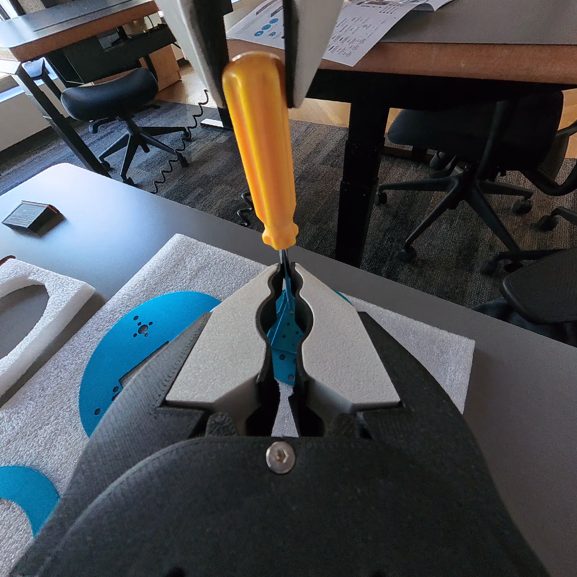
The estimated distance from the surface at <19, 59> to the surface at <143, 19> is 21.5 inches.
The estimated depth of the surface at <143, 19> from the camera is 39.6 inches.
The surface at <19, 59> lies at roughly 28.9 inches from the camera.
The straight-line distance between the surface at <222, 306> and the surface at <119, 141> is 87.2 inches.
